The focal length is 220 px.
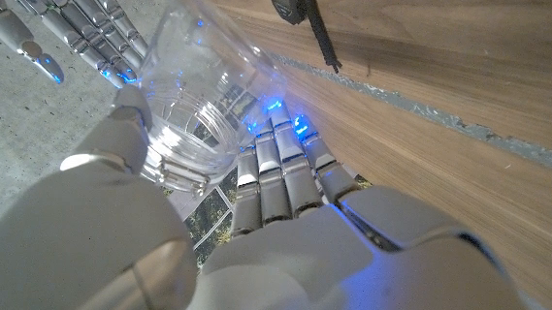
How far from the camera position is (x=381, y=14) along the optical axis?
0.736 feet

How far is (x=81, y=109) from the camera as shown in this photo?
0.740 metres

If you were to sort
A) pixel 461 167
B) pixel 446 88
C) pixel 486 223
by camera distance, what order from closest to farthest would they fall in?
pixel 446 88 → pixel 461 167 → pixel 486 223

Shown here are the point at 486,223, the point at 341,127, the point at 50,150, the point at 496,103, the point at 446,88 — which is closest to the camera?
the point at 496,103

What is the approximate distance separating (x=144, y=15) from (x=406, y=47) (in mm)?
835

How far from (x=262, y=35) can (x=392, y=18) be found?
0.298 meters

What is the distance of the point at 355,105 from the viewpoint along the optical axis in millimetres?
360

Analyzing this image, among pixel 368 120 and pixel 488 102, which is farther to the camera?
pixel 368 120

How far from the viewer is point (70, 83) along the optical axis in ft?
2.285

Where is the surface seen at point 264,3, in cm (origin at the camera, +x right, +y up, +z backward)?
(-2.0, 23.4, -37.8)

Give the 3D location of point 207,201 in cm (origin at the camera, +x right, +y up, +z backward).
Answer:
(-22.6, -14.2, -69.6)

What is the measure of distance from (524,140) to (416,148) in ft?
0.379

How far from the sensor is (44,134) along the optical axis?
706mm

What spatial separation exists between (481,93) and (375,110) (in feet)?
0.439

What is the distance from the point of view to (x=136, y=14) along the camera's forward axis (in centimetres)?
72.4

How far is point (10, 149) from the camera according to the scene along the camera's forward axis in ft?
2.200

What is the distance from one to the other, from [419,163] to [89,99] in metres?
0.973

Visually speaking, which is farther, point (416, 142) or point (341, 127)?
point (341, 127)

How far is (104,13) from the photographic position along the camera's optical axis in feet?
0.833

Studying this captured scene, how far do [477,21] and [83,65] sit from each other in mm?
957

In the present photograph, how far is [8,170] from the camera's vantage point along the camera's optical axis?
68.6 cm

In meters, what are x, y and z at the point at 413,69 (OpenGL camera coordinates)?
(0.142, 0.081, -0.236)
